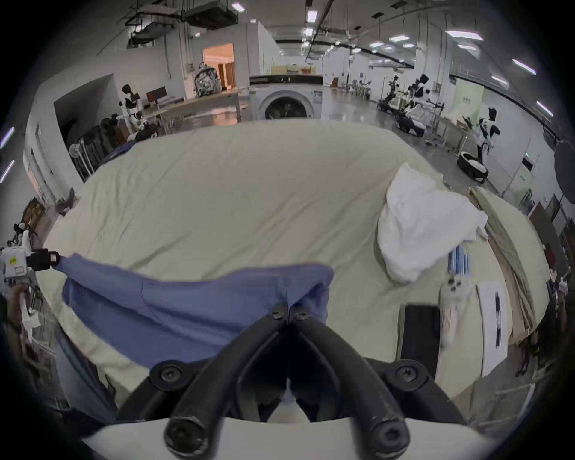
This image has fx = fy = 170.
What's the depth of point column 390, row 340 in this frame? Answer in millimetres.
182 mm

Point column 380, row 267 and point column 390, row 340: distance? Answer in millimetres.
122 mm

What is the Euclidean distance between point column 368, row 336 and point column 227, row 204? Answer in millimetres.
362 mm

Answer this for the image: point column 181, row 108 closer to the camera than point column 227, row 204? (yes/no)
No

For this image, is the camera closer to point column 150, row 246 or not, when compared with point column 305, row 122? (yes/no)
Yes

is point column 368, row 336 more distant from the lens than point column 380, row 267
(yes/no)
No

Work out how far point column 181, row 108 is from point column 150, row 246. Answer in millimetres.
1269 mm

